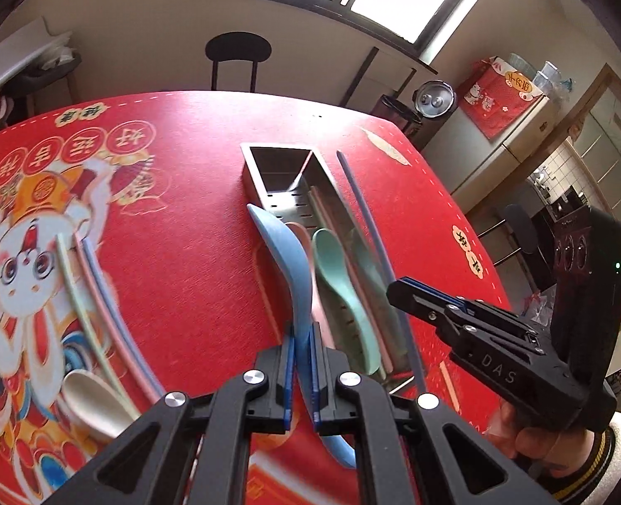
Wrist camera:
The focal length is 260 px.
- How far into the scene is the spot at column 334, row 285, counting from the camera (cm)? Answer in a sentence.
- It's 24.0 centimeters away.
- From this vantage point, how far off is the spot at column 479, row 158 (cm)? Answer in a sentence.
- It's about 133.7 centimeters away.
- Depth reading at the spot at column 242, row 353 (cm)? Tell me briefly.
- Approximately 18.8 centimeters.
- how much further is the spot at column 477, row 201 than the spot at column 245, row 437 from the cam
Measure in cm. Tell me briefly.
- 171.4 centimeters behind.
